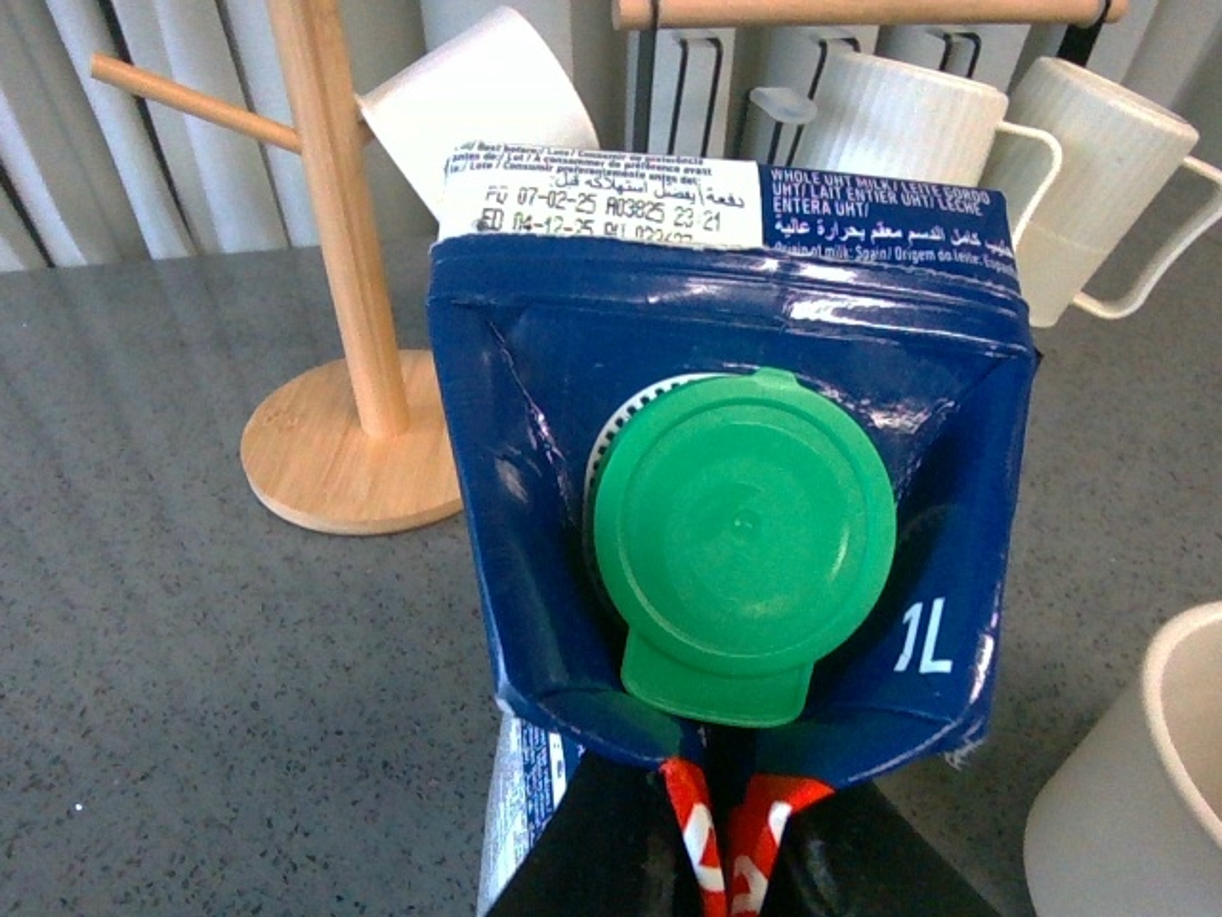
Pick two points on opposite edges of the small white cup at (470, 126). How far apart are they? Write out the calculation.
Real span ≈ 6.8 cm
Edge pixels: (403, 171), (561, 68)
Apparent span = sqrt((561 - 403)^2 + (171 - 68)^2) = 189 px
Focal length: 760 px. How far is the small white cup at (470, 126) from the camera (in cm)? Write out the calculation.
Distance from the camera = focal length * real span / apparent span = 760 * 6.8 / 189 = 27.3 cm
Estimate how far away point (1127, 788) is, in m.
0.175
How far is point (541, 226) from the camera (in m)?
0.087
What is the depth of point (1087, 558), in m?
0.331
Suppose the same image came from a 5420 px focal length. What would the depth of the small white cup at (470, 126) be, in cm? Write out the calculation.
Distance from the camera = focal length * real span / apparent span = 5420 * 6.8 / 189 = 195.0 cm
